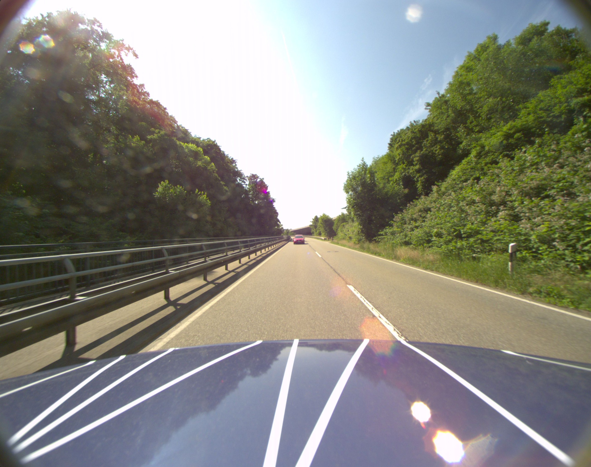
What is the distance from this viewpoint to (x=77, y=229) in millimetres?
14537

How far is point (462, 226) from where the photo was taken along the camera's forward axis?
9.52 m

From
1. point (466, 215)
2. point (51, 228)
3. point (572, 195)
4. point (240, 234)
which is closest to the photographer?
point (572, 195)

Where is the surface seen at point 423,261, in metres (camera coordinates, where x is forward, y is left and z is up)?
(9.36, -5.71, -1.15)

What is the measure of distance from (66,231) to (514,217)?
28091 millimetres

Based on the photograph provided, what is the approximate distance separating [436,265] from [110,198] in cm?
2464

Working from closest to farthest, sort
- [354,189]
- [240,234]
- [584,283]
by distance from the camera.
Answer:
1. [584,283]
2. [354,189]
3. [240,234]

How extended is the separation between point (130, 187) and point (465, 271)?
96.5 feet

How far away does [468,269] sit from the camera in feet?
21.4

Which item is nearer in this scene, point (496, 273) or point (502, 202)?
point (496, 273)

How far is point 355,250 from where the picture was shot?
19.6 metres

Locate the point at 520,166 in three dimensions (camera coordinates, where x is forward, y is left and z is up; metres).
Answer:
(9.73, -10.47, 3.25)

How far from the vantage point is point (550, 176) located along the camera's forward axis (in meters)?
7.97

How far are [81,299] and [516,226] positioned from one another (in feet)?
46.4

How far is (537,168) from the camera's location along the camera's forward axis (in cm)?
889

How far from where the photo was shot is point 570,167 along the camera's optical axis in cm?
763

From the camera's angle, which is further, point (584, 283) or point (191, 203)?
point (191, 203)

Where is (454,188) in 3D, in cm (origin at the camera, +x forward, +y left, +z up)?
(1337, -1020, 303)

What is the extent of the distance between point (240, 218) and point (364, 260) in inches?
1765

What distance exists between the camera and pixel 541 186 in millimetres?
7970

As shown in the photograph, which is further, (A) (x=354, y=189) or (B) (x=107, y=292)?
(A) (x=354, y=189)

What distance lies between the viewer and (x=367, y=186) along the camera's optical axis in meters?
19.3

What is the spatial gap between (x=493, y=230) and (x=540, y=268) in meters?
3.67
